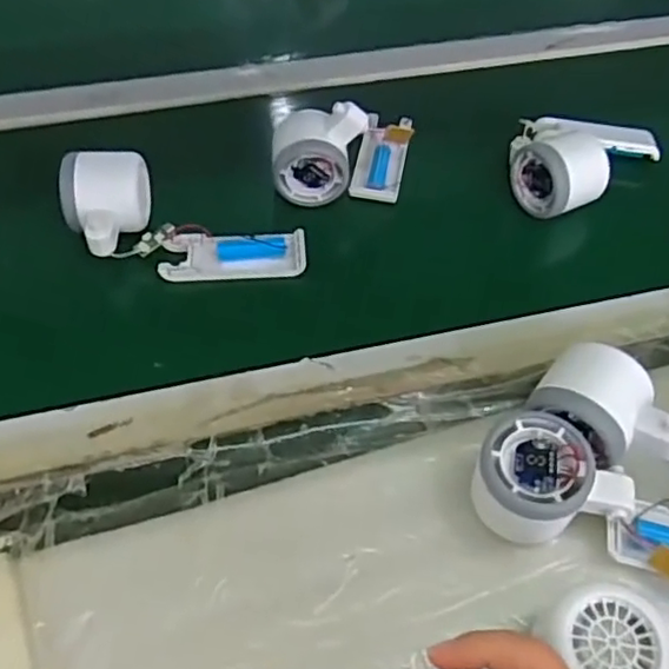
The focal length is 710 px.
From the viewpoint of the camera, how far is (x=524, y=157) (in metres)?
0.559

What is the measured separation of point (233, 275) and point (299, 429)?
0.143 m

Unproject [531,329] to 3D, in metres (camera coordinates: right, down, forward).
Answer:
(0.139, -0.004, 0.501)

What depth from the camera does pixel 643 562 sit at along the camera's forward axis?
1.224 feet

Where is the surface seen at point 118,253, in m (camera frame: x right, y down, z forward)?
(-0.156, -0.058, 0.514)

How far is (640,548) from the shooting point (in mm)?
378

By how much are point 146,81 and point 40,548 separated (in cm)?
44.0

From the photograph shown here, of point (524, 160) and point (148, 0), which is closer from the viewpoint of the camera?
point (524, 160)

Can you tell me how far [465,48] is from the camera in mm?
705

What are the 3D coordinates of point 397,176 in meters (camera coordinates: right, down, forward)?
(0.052, -0.130, 0.585)

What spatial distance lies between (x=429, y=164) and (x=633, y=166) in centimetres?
19.2

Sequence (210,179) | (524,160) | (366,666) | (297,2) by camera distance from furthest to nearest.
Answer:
(297,2), (210,179), (524,160), (366,666)

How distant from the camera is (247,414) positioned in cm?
44.4

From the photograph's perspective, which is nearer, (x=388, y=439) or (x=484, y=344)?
(x=388, y=439)

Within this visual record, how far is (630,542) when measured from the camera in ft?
1.251

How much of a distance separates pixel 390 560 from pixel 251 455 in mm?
103

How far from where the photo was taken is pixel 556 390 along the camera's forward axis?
411mm

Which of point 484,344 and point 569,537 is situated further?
point 484,344

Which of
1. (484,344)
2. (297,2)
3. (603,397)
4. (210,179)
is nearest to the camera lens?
(603,397)

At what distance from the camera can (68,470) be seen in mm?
418

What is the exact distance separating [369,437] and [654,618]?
0.181m

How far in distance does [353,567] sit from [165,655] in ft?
0.346

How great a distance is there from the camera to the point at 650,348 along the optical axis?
478 mm
